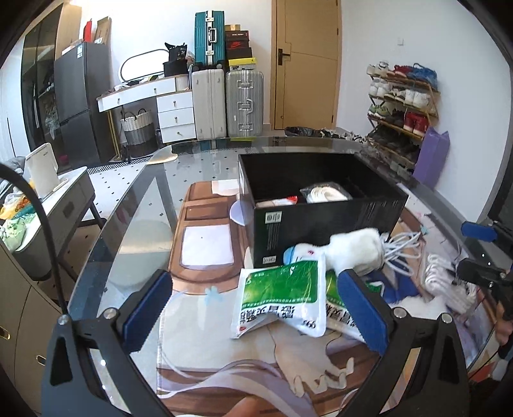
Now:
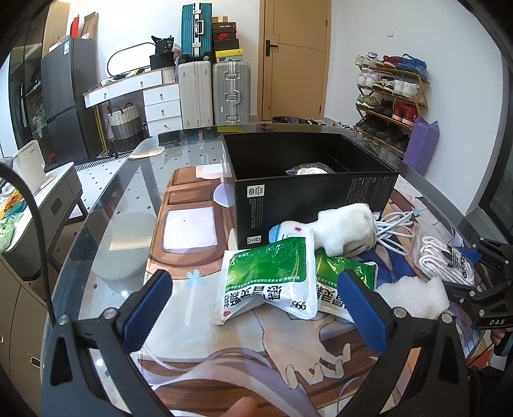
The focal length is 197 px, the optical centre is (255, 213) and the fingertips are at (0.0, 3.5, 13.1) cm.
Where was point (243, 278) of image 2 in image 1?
[259, 297]
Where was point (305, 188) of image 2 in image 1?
[318, 213]
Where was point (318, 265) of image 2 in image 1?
[328, 285]
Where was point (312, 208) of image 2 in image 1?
[324, 230]
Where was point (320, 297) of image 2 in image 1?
[328, 315]
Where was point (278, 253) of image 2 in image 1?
[291, 274]
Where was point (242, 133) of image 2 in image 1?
[259, 154]
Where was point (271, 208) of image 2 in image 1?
[286, 231]
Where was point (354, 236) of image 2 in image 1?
[362, 259]
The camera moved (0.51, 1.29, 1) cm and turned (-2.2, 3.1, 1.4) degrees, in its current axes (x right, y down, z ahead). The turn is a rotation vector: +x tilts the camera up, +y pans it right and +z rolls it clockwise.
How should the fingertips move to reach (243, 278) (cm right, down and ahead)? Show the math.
Same point in image 1: (259, 297)
Lens distortion: too large to triangulate
Depth ≈ 13.8 cm
Right of the camera ≈ -0.9 cm
Down from the camera ≈ 4.7 cm
From the fingertips = (right, down, depth) - fingertips = (-0.9, 4.7, 13.8) - (0.0, 3.5, 13.1) = (-0.9, 1.2, 0.7) cm
Is that point where the fingertips would close? maybe
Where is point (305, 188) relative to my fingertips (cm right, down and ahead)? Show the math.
Same point in image 1: (318, 213)
Lens distortion: too large to triangulate
Depth ≈ 15.2 cm
Right of the camera = (x - centre x) × depth / focal length = (305 - 255) × 15.2 / 197 = 3.9 cm
Down from the camera = (y - centre y) × depth / focal length = (188 - 213) × 15.2 / 197 = -1.9 cm
From the fingertips = (right, down, depth) - fingertips = (3.9, -1.9, 15.2) - (0.0, 3.5, 13.1) = (3.9, -5.4, 2.1) cm
Is that point where the fingertips would close? no
